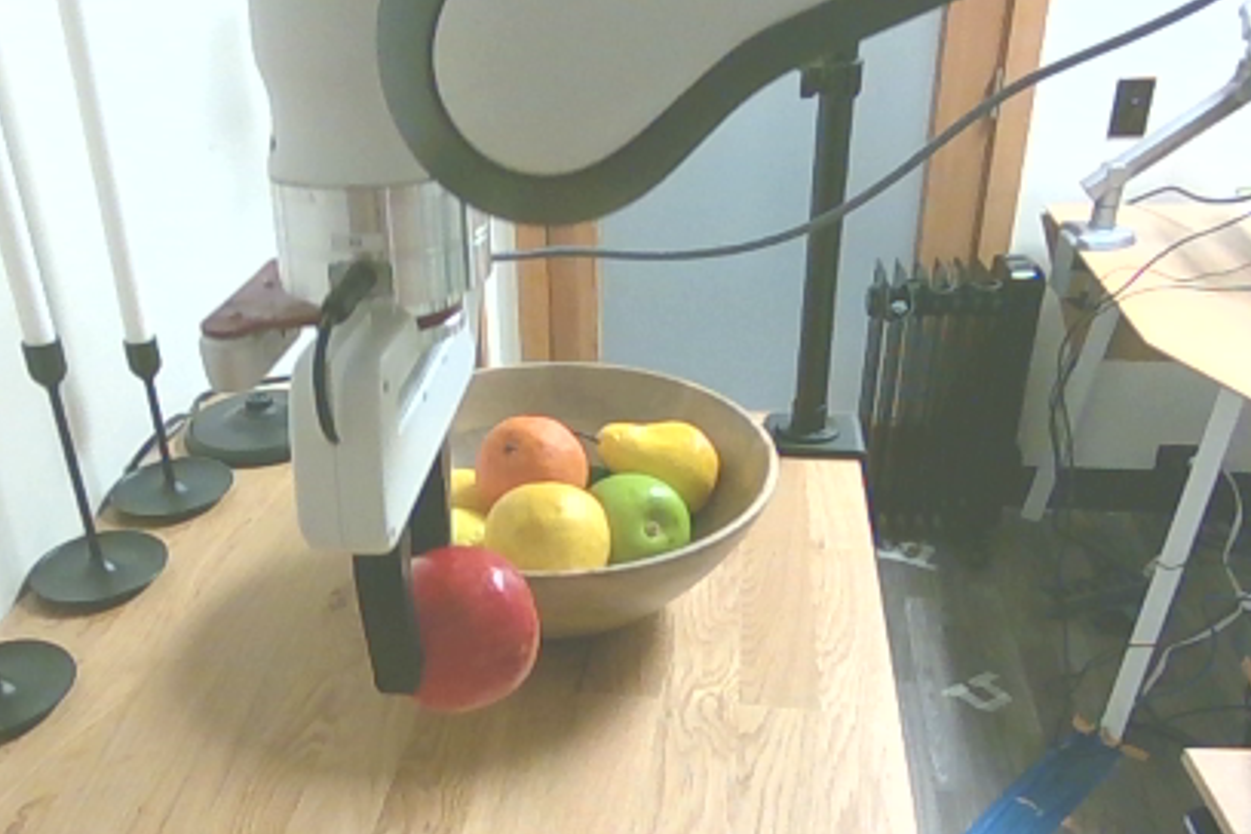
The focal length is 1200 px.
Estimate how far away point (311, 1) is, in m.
0.418
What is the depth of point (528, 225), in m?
0.372
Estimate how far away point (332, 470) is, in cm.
43.6
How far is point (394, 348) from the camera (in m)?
0.447
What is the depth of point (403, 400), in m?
0.474
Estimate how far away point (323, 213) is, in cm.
45.2
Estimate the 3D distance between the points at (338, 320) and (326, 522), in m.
0.075
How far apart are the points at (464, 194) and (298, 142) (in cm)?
10.8
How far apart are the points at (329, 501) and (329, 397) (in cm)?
4.2
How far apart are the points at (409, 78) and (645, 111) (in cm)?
6.9
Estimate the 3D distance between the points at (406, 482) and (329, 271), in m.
0.087
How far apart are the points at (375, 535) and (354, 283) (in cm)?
9.4
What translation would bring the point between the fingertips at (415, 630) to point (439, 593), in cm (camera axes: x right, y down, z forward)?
1.2, -1.6, 2.5
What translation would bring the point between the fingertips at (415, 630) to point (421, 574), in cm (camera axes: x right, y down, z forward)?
0.2, -2.6, 2.2
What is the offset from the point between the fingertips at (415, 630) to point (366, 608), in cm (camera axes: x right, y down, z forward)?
-2.0, -1.5, -5.6
